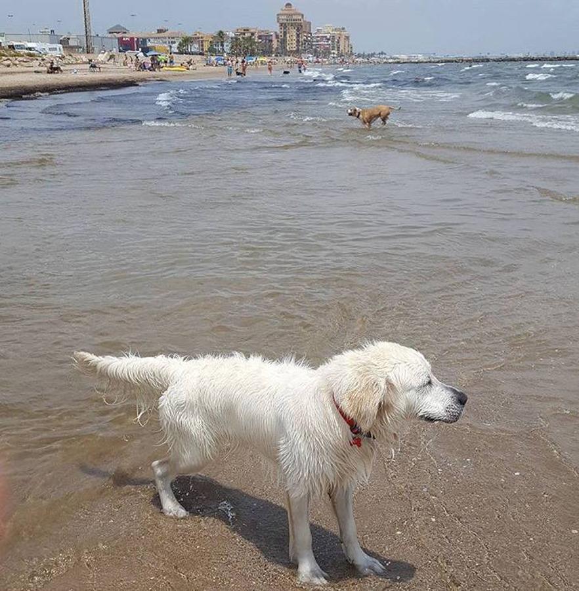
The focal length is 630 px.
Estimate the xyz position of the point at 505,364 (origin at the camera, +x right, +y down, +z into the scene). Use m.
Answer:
(1.97, 0.63, 5.71)

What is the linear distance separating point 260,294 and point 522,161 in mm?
11395

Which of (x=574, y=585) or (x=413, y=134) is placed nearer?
(x=574, y=585)

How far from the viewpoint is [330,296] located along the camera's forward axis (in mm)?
7371

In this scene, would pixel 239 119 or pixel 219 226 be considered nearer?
pixel 219 226

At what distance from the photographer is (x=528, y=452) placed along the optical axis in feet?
14.8

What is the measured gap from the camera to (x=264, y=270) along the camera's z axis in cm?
817

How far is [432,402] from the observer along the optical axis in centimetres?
339

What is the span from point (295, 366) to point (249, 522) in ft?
3.48

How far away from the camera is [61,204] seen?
38.3 feet

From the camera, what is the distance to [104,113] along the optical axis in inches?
1238

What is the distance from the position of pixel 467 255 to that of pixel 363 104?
29.2 m

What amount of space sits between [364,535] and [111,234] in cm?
717

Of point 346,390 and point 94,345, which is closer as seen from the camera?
point 346,390

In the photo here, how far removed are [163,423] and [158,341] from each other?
236 centimetres

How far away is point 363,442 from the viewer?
3.44 m

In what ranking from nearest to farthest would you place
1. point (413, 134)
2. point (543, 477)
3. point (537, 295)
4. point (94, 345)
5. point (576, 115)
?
point (543, 477), point (94, 345), point (537, 295), point (413, 134), point (576, 115)

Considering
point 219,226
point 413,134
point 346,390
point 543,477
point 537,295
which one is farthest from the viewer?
point 413,134

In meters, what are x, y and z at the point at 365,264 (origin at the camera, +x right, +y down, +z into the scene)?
(1.02, -0.42, 8.43)

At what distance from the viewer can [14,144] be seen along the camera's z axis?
1984 cm

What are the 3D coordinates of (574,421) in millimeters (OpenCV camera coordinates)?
(2194, 972, 4816)

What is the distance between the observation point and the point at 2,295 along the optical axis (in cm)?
733

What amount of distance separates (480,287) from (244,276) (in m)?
2.92
